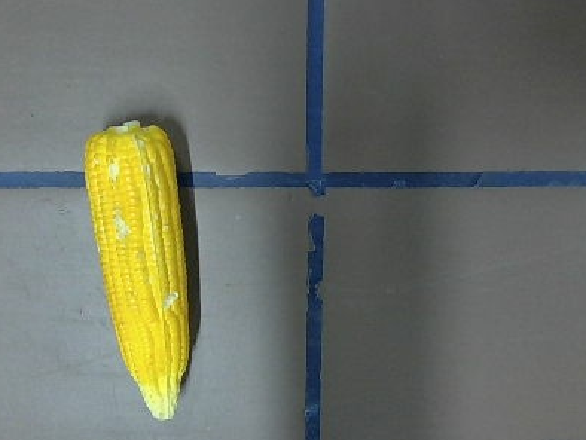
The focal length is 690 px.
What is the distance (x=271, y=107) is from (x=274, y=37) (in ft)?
0.136

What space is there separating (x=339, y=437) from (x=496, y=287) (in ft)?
0.476

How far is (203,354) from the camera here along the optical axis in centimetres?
45.2

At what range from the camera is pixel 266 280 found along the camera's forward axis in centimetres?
44.4

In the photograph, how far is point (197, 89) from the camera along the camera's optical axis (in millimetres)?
417

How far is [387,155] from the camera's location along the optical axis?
0.431m

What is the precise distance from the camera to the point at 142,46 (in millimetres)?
410

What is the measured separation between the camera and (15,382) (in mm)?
448

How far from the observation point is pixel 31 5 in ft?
1.317

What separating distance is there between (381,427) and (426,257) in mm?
121

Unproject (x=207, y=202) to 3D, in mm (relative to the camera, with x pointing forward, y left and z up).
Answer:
(431, 54, 11)

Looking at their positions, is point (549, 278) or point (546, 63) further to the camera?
point (549, 278)

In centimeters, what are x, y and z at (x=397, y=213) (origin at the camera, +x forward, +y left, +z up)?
(43.9, -6.6, 0.4)

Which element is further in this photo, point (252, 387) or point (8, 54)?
point (252, 387)

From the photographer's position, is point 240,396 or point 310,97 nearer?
point 310,97

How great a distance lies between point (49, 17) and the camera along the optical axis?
403 mm

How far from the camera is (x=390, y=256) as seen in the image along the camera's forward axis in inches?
17.51

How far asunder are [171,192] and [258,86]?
0.085 meters

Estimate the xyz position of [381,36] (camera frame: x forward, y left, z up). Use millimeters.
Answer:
(416, -53, 111)

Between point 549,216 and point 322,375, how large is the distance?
0.179m
